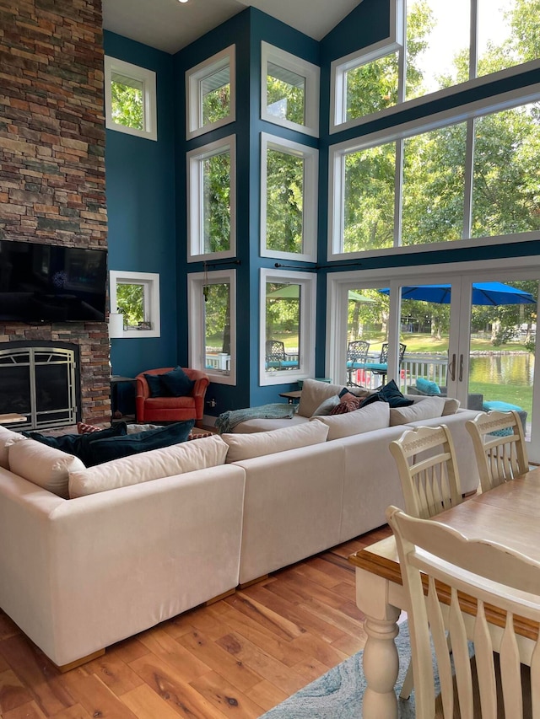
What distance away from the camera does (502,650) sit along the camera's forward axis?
1.01m

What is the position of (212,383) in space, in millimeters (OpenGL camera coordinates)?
(-806, -330, -7289)

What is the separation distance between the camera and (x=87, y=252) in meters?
6.16

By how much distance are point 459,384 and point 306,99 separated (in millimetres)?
4311

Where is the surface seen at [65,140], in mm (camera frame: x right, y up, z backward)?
(-2325, 2493, -5938)

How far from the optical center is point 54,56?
228 inches

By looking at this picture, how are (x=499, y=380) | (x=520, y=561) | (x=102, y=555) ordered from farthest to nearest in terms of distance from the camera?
(x=499, y=380)
(x=102, y=555)
(x=520, y=561)

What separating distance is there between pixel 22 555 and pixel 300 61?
6.77m

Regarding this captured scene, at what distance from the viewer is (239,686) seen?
2023 millimetres

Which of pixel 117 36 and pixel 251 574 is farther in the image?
pixel 117 36

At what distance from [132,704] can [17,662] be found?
57cm

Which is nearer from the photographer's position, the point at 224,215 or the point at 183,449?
the point at 183,449

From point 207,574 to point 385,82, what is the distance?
20.2ft

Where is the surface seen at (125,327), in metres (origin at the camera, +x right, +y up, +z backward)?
(-2.04, 0.45, -7.36)

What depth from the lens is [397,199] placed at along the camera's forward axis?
639 cm

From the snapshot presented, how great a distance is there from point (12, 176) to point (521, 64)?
5.30 meters

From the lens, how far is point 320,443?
3.09 meters

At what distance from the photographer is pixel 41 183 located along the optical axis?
5.80m

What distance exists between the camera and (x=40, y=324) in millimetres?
5996

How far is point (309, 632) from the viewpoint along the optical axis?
238 centimetres

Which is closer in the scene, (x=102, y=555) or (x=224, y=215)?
(x=102, y=555)

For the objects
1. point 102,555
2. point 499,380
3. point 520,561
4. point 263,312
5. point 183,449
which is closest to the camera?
point 520,561

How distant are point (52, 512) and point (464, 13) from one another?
643cm
